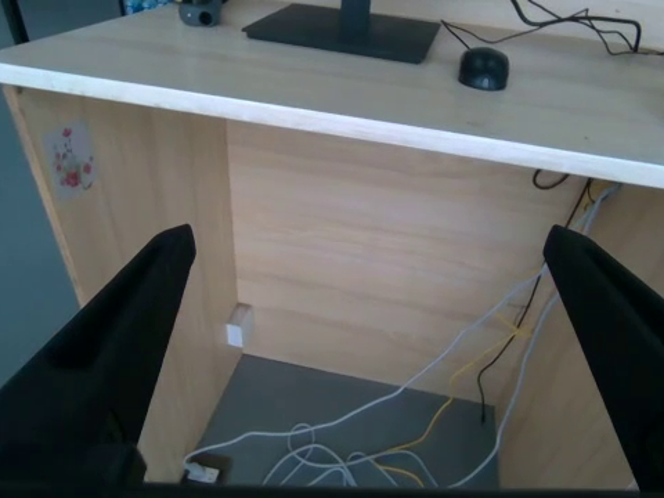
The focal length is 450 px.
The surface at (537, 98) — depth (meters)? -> around 0.456 m
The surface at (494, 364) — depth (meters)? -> around 1.103 m
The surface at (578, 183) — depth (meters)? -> around 0.832 m
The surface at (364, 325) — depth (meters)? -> around 1.156 m
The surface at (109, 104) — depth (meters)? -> around 0.575 m
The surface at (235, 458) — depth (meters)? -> around 1.094 m
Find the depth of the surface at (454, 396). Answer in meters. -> around 1.220 m
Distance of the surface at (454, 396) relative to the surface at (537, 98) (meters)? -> around 0.952 m
